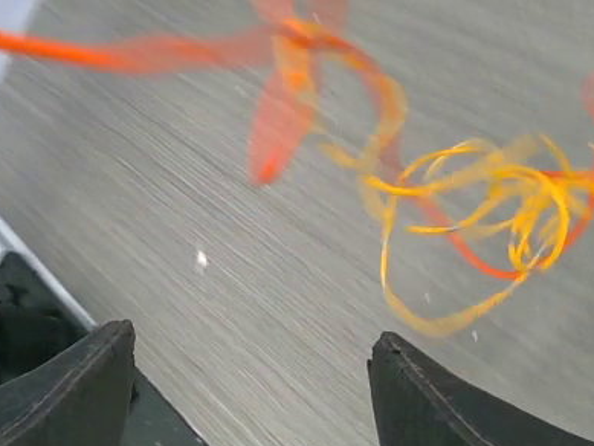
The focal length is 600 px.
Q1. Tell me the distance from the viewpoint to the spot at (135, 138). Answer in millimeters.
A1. Maybe 485mm.

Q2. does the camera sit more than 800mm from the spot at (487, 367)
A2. no

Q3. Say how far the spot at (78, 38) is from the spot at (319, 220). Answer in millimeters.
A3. About 301mm, straight-line.

